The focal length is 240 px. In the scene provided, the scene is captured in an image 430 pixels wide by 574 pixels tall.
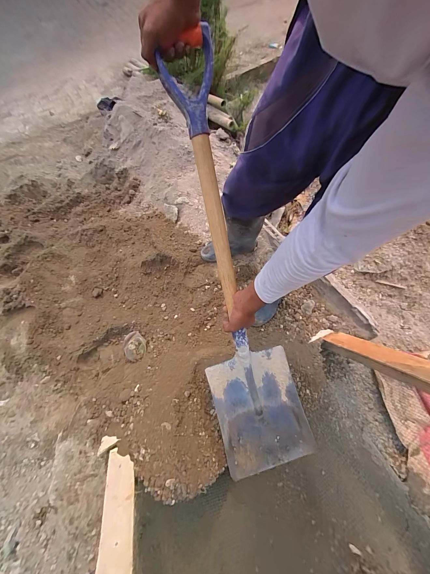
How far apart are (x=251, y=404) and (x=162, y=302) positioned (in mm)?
626

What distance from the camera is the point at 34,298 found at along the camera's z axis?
1207 mm

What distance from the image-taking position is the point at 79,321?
114.6cm

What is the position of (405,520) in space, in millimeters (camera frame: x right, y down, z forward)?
(611, 749, 756)

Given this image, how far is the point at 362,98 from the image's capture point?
14.01 inches

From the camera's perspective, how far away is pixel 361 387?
3.103 ft

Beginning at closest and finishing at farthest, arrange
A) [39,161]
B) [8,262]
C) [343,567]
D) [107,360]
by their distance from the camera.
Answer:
1. [343,567]
2. [107,360]
3. [8,262]
4. [39,161]

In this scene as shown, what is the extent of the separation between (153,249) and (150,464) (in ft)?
2.82

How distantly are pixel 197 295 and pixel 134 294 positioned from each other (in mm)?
336

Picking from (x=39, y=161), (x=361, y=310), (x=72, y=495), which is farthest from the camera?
(x=39, y=161)

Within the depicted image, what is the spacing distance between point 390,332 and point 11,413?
1.70m

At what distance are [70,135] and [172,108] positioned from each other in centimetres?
115.9

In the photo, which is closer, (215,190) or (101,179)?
(215,190)

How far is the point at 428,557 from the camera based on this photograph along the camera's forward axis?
2.287ft

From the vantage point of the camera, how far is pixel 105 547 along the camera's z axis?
49.2cm

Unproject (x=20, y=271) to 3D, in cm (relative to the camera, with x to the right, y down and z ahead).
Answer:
(-112.8, -8.8, 136.6)

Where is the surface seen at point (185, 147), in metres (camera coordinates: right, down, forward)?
(-0.181, -0.865, 1.462)

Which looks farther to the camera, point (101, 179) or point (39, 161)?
point (39, 161)

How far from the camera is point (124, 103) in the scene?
1.64 m

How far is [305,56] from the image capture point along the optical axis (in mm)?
387

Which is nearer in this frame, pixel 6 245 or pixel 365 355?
pixel 365 355

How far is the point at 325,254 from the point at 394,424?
95.5 cm

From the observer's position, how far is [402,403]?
0.91 metres
